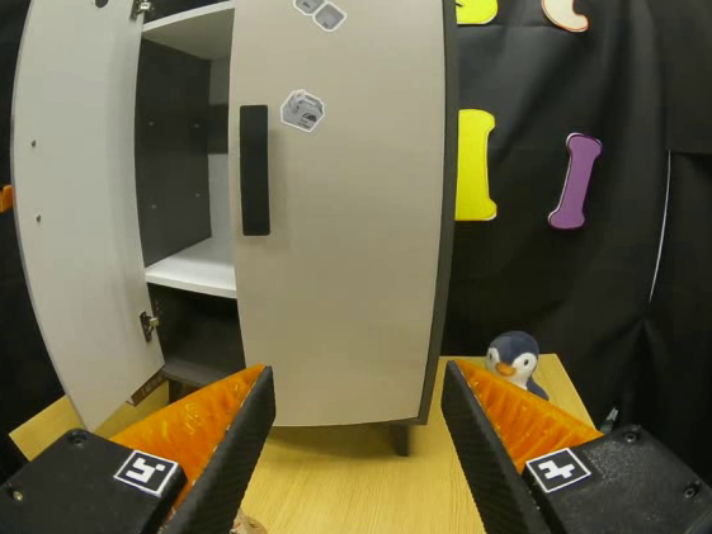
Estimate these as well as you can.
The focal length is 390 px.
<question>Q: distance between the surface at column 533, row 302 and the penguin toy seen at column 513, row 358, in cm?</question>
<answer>51.0</answer>
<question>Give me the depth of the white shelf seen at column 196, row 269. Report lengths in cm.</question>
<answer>59.5</answer>
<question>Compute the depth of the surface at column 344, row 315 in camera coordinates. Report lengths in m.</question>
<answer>0.447</answer>
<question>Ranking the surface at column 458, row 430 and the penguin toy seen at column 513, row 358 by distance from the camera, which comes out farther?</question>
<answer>penguin toy seen at column 513, row 358</answer>
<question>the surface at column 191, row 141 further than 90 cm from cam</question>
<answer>No.</answer>
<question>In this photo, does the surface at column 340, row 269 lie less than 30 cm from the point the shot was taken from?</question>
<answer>No.</answer>
